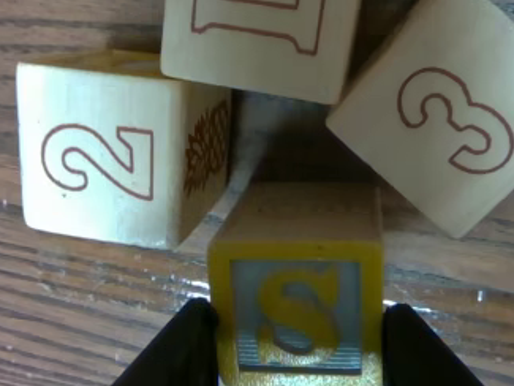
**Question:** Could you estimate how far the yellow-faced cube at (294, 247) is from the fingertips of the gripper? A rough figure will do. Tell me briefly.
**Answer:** The yellow-faced cube at (294, 247) lies roughly 2 centimeters from the fingertips.

